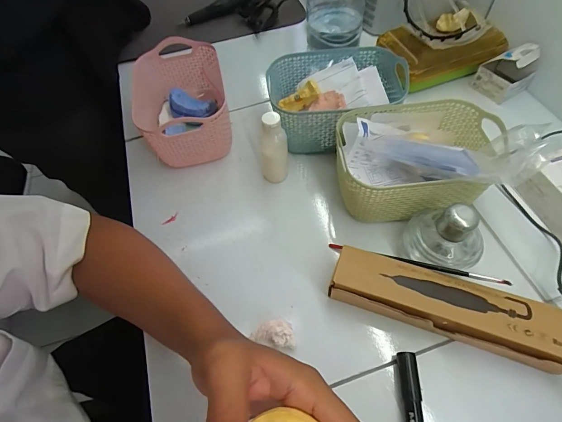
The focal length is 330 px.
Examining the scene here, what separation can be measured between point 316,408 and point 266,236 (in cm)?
23.9

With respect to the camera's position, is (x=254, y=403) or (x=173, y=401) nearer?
(x=254, y=403)

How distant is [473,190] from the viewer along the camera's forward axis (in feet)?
1.119

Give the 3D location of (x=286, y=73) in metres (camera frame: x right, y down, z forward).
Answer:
(0.007, -0.197, 0.472)

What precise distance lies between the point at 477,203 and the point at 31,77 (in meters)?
0.674

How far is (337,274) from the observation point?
32.8cm

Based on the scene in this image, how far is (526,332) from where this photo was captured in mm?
287

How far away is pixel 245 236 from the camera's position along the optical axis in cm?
41.6

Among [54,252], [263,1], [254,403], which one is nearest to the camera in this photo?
[254,403]

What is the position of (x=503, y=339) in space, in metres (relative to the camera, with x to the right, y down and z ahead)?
(0.193, 0.111, 0.286)

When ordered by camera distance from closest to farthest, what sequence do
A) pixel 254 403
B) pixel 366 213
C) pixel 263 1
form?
pixel 254 403 < pixel 366 213 < pixel 263 1

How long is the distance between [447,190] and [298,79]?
0.268 m

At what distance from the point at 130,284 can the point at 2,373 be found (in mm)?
130

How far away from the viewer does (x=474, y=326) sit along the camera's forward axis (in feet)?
0.964

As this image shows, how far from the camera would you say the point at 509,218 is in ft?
1.309

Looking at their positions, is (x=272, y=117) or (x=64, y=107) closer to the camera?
(x=272, y=117)

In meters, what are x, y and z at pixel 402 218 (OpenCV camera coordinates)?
(0.142, 0.009, 0.385)

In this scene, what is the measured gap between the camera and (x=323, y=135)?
425mm

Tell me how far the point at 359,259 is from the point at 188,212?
0.753 feet

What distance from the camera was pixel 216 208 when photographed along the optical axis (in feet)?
1.439

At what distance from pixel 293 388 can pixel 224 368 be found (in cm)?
4.4

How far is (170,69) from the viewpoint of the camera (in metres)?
0.516

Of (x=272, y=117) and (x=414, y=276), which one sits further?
(x=272, y=117)
